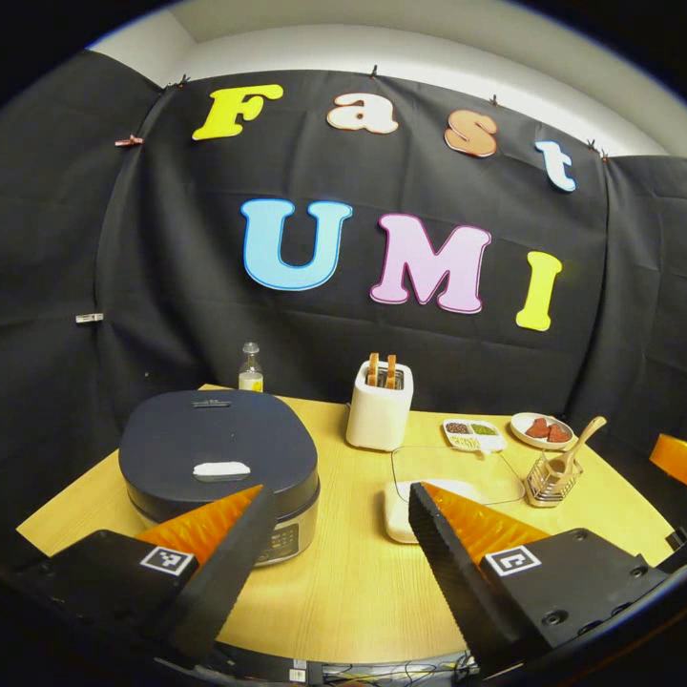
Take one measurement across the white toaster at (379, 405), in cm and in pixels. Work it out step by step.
Real size: about 12.0 cm
Edge pixels: (351, 401), (409, 410)
Size in pixels = sqrt((409 - 351)^2 + (410 - 401)^2) = 59 px
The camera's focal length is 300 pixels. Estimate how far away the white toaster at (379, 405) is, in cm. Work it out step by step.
Depth = focal length * real size / size in pixels = 300 * 12.0 / 59 = 61.0 cm
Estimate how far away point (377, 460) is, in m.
0.59
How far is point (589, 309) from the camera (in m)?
0.78
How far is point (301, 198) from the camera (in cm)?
79.5
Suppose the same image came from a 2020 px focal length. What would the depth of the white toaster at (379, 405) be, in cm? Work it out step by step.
Depth = focal length * real size / size in pixels = 2020 * 12.0 / 59 = 410.8 cm
